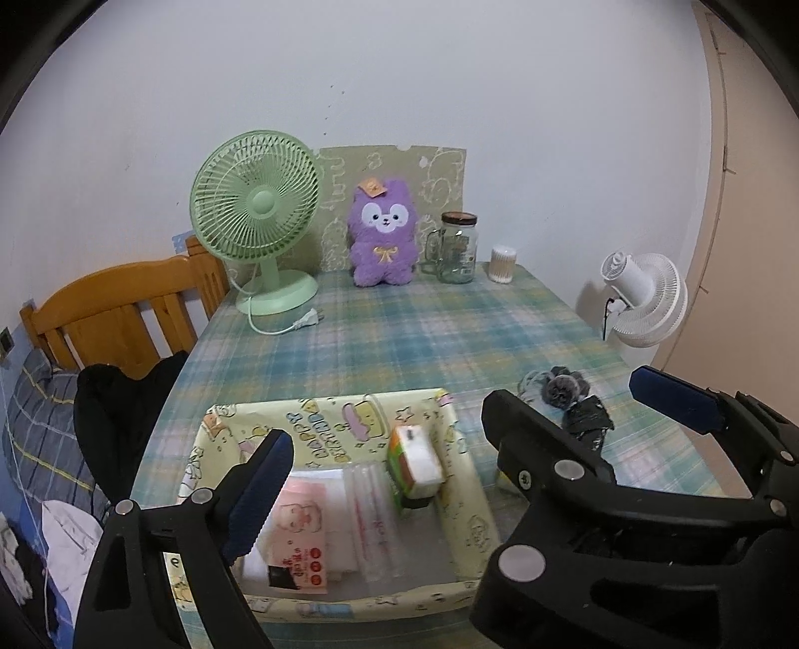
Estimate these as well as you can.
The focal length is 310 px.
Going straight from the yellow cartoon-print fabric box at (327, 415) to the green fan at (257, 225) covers 32.8 centimetres.
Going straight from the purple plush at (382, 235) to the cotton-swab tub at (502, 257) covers 25.4 centimetres.
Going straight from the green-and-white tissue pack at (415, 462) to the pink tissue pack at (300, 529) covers 10.2 centimetres.
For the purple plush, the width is 13.5 centimetres.
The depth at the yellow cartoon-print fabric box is 22.8 centimetres.
